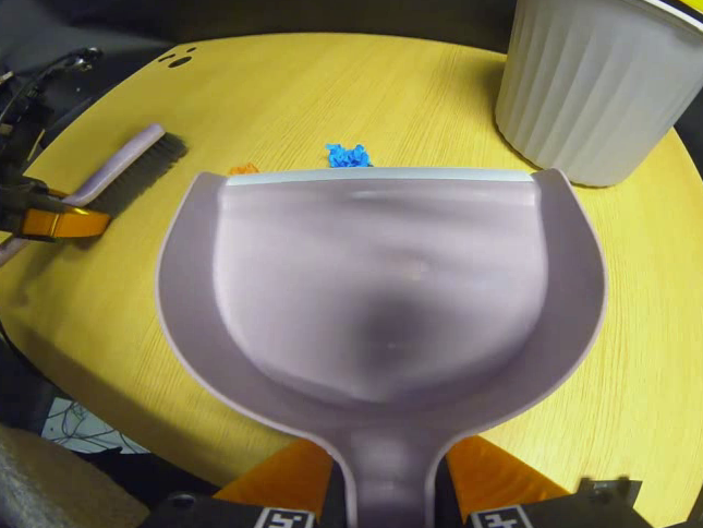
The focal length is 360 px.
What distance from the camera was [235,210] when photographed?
0.193m

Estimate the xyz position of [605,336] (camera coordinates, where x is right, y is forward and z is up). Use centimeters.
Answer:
(19.6, 21.3, -6.4)

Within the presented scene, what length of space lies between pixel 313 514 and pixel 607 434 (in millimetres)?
232

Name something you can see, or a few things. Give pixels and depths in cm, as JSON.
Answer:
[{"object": "dustpan", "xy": [380, 290], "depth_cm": 17.5}, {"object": "bin", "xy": [600, 78], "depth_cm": 17.0}]

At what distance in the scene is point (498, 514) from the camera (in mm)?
58

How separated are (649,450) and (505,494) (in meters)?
0.221

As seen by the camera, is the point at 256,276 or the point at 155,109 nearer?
the point at 256,276

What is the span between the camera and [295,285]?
180 mm

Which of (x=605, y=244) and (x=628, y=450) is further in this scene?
(x=605, y=244)

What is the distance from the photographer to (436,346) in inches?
6.28

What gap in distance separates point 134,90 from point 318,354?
0.666m

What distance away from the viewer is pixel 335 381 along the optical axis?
0.157 metres

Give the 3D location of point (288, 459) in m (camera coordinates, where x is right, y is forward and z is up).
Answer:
(-0.025, 0.105, -0.078)

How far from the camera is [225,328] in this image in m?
0.167

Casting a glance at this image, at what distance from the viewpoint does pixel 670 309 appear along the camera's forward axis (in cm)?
21.1

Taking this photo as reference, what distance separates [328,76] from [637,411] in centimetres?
54.8

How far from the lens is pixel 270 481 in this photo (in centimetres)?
8.9

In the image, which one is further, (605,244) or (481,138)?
(481,138)
